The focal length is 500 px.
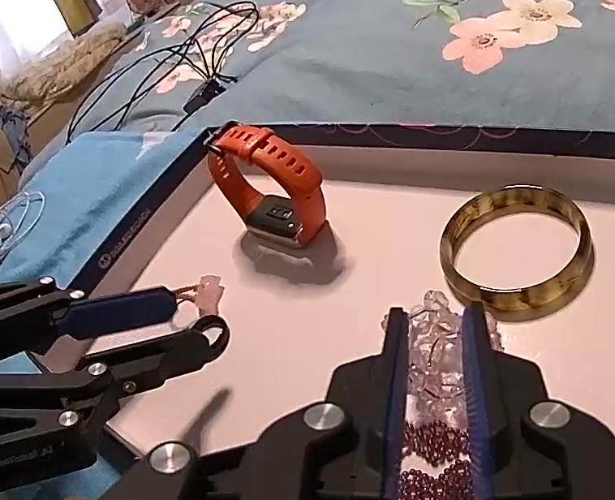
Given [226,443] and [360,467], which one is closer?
[360,467]

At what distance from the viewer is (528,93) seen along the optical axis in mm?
363

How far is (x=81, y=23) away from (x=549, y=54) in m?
2.518

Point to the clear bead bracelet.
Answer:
(434, 373)

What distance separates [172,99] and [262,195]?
577 millimetres

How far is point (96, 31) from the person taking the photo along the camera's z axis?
7.024 ft

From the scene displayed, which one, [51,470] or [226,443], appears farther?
[226,443]

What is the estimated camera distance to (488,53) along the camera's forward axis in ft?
1.334

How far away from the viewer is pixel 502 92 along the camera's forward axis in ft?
1.235

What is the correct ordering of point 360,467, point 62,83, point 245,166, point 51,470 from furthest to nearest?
point 62,83 → point 245,166 → point 51,470 → point 360,467

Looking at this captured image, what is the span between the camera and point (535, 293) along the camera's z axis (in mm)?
165

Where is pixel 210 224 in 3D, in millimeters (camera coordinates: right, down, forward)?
(-59, -14, 299)

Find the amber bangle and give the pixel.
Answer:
[518,247]

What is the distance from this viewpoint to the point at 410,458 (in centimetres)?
15.5

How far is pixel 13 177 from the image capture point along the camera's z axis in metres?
1.887

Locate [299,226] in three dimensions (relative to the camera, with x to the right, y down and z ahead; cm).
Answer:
(-0.4, -1.1, 24.2)

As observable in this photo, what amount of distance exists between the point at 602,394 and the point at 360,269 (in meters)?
0.118

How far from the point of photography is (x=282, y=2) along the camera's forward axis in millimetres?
934

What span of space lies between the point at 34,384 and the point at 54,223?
289 mm
